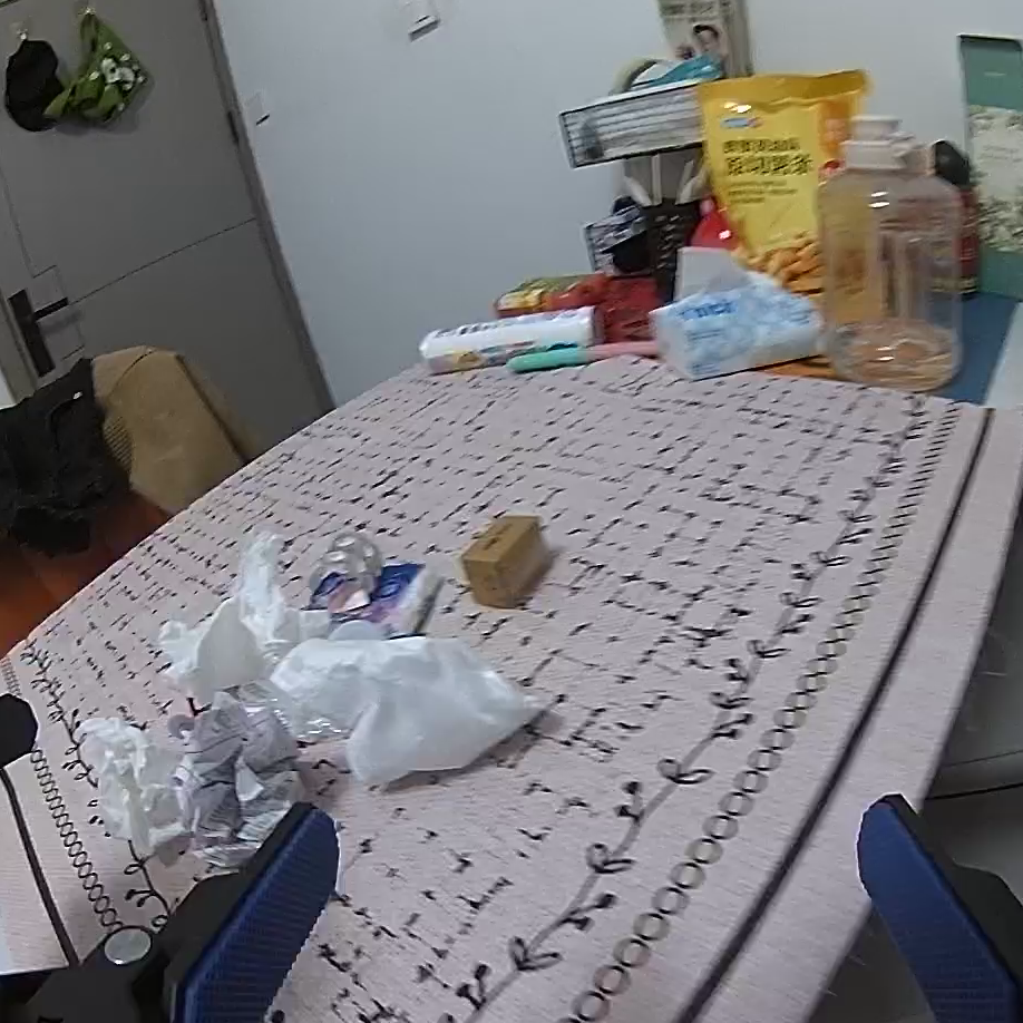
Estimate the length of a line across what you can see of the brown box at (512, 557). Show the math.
True size ≈ 5.5 cm
Endpoints: (473, 597), (543, 527)
Size in the image = sqrt((543 - 473)^2 + (597 - 527)^2) = 99 px
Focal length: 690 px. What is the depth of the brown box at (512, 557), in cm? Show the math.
Distance from the camera = focal length * true size / size in the image = 690 * 5.5 / 99 = 38.3 cm
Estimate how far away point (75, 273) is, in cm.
120.8
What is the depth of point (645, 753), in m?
0.280
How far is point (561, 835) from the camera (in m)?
0.256
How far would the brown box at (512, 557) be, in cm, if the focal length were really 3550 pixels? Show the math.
Distance from the camera = focal length * true size / size in the image = 3550 * 5.5 / 99 = 197.2 cm
